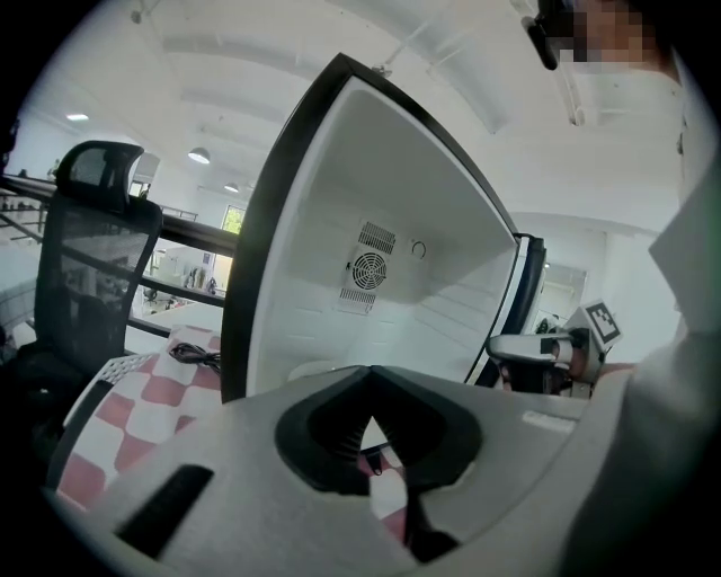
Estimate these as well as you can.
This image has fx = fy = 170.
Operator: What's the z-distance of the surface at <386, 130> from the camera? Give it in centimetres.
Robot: It's about 13 centimetres away.
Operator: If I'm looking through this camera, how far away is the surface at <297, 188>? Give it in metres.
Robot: Roughly 0.10 metres from the viewpoint.
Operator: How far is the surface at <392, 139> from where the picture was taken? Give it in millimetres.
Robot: 146 millimetres.
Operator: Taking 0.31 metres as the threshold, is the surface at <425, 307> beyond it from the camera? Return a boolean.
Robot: True
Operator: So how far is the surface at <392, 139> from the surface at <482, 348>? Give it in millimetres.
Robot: My estimate is 399 millimetres.
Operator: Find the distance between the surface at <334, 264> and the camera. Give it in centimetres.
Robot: Its depth is about 35 centimetres.
